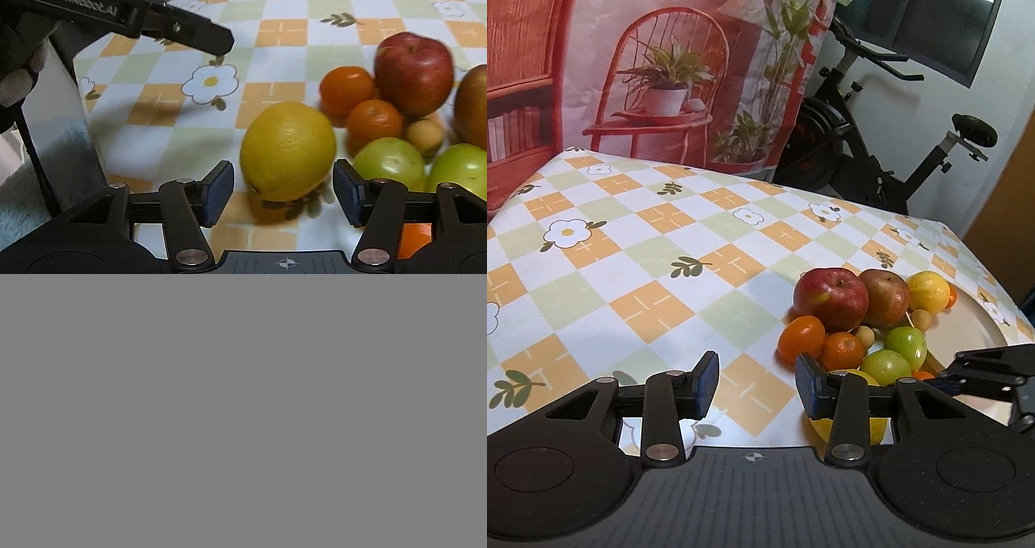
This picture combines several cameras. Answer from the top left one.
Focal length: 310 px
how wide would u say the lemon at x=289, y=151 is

4.8cm

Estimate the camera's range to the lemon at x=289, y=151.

14.3cm

